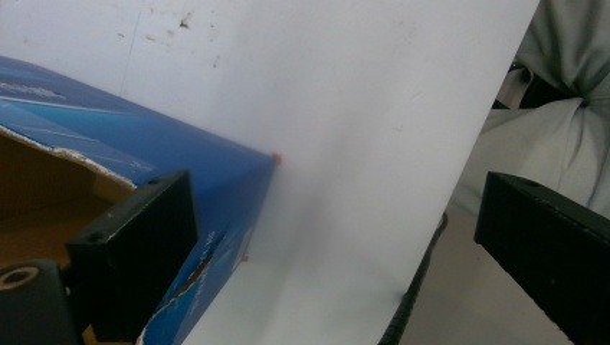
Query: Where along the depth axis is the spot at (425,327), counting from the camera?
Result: About 930 millimeters
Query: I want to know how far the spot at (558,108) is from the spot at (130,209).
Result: About 484 millimeters
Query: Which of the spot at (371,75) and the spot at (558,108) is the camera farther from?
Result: The spot at (558,108)
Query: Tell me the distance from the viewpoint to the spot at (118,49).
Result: About 269 millimeters
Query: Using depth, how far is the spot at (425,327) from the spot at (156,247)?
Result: About 1040 millimeters
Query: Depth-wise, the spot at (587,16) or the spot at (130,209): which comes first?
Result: The spot at (130,209)
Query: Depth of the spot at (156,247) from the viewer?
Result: About 77 millimeters
